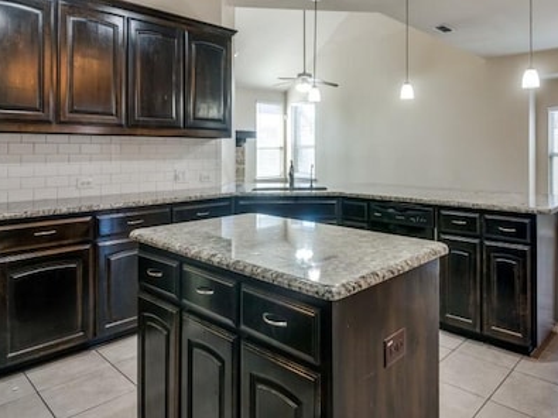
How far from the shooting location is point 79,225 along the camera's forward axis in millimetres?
2854

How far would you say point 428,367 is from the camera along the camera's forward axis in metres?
1.49

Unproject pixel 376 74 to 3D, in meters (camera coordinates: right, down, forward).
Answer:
(1.71, -2.34, 7.11)

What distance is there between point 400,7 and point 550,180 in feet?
11.8

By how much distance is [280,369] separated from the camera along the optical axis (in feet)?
4.19

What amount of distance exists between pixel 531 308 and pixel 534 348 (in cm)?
28

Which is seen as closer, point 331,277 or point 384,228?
point 331,277

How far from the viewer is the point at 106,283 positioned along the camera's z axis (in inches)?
118

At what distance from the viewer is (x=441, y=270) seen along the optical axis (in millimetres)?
2845

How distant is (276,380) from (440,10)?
13.3 feet

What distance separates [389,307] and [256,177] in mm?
7715

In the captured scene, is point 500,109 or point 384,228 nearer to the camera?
point 384,228

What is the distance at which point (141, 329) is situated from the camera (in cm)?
190

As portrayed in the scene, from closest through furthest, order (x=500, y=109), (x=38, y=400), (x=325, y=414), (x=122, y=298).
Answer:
1. (x=325, y=414)
2. (x=38, y=400)
3. (x=122, y=298)
4. (x=500, y=109)

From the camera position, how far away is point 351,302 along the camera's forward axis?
1185 millimetres

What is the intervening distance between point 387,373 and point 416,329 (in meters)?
0.19

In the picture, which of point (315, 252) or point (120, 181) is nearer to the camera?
point (315, 252)

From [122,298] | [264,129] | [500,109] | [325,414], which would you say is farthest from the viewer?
[264,129]

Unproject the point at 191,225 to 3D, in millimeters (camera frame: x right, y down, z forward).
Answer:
(-371, 65, 2008)

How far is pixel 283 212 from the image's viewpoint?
3.68 meters

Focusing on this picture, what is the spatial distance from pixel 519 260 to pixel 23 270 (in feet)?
9.44

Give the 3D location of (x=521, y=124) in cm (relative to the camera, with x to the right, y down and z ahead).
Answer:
(350, -121, 564)

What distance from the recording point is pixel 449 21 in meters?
4.37
